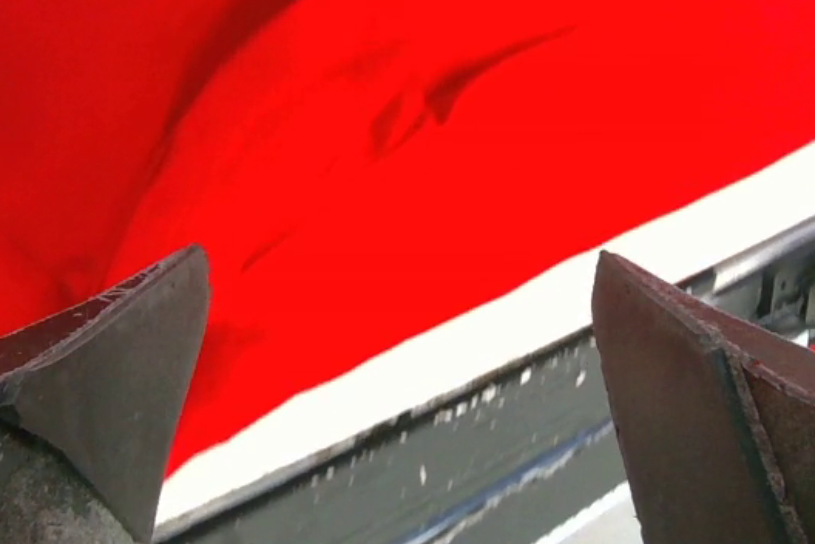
the red cloth at pixel (388,42) distance (gripper tips) (centimeters) = 11.2
